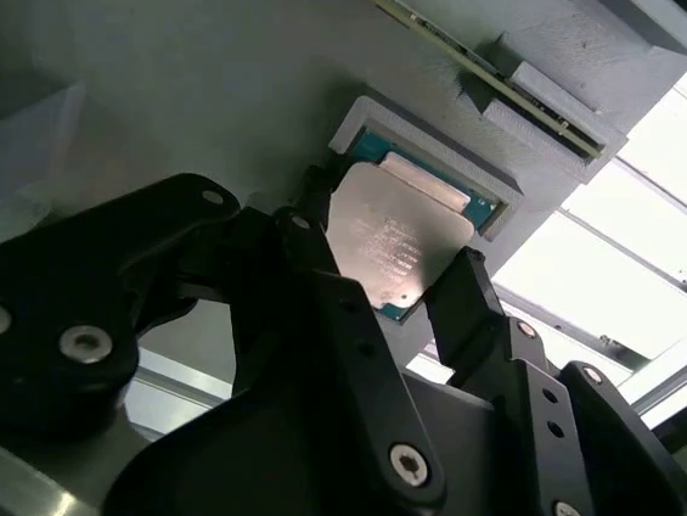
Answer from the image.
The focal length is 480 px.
- depth at the surface at (311, 166): 14.6 centimeters
- cpu pixel: (397, 239)
- distance from the surface at (253, 459) to the surface at (541, 500): 4.0 centimeters
